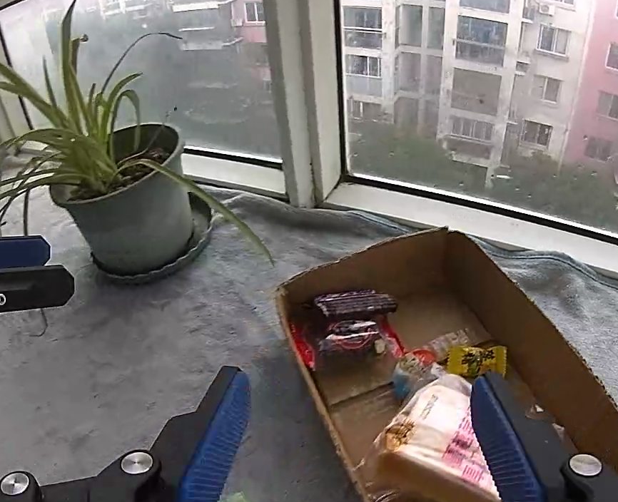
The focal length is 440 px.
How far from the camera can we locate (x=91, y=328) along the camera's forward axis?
0.41 m

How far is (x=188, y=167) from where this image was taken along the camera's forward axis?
57.8 cm

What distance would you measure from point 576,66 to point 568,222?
17.3 centimetres

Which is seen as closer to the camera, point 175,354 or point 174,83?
point 175,354

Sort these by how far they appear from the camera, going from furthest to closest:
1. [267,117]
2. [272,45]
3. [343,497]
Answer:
[267,117] > [272,45] > [343,497]

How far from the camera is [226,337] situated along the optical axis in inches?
15.11

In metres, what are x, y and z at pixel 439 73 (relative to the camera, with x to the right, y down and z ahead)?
(0.120, -0.171, 0.382)

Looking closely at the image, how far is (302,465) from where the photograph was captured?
0.951 ft

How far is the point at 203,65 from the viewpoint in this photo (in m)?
0.49

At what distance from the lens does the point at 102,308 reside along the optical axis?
42.5 cm

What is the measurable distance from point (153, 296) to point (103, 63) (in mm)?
381

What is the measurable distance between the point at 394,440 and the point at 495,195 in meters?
0.30

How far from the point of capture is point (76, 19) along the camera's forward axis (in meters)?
0.53

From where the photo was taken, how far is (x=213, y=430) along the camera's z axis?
89 millimetres

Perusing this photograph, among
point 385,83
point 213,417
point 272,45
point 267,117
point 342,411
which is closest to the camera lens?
point 213,417

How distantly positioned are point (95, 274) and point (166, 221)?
0.12 m

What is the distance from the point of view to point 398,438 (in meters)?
0.23

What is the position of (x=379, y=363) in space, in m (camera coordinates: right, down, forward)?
(0.055, 0.089, 0.337)

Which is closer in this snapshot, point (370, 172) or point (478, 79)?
point (478, 79)

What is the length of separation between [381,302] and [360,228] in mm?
137

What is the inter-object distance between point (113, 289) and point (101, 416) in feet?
0.50

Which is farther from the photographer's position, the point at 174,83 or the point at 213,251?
the point at 174,83

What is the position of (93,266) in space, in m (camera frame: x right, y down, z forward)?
(-0.255, 0.016, 0.476)
